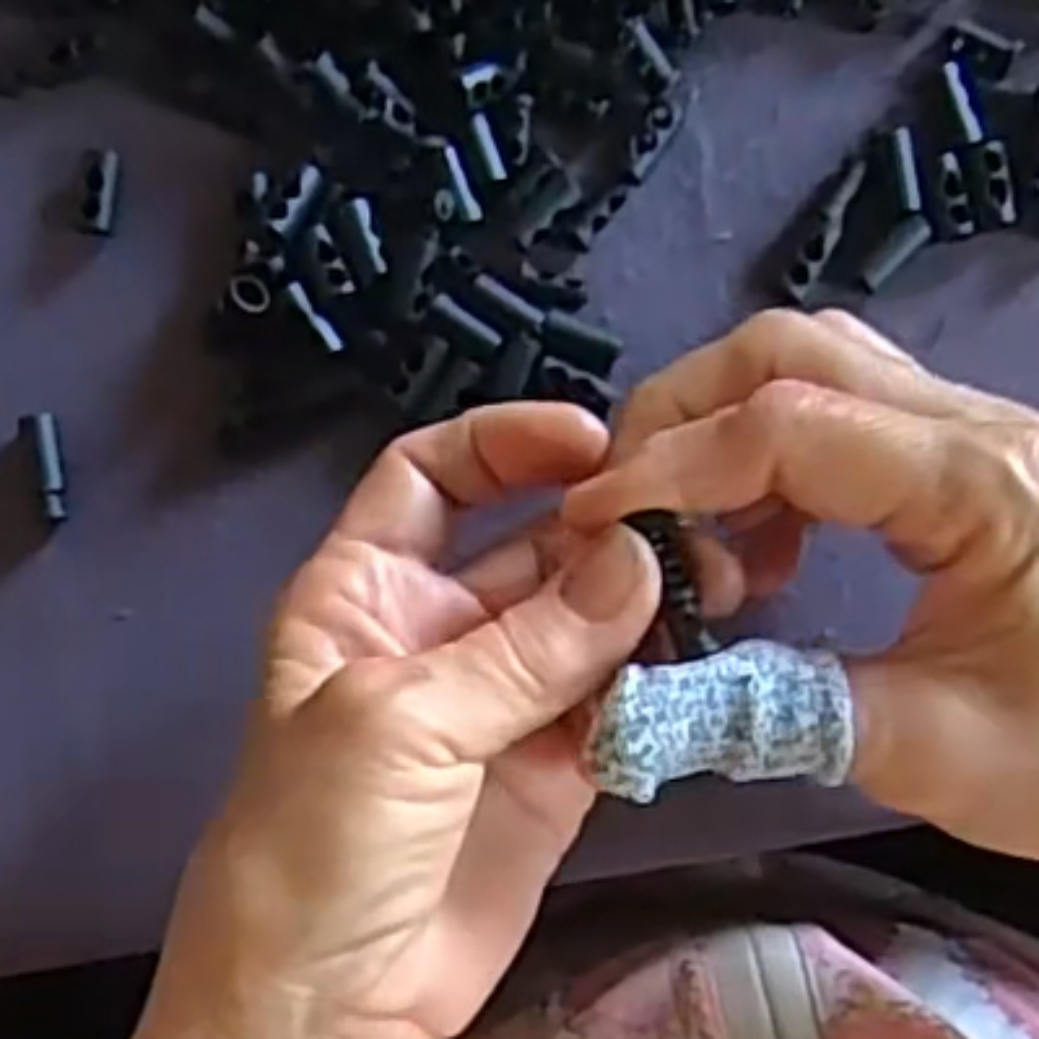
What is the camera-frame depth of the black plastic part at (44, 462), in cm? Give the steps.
Edge pixels: (34, 414), (65, 522)
Real size across the line of sight ~ 2.5 cm
Size in pixels = sqrt((65 - 34)**2 + (522 - 414)**2) = 112 px
Focal length ~ 1500 px
Depth = focal length * real size / size in pixels = 1500 * 2.5 / 112 = 33.5 cm
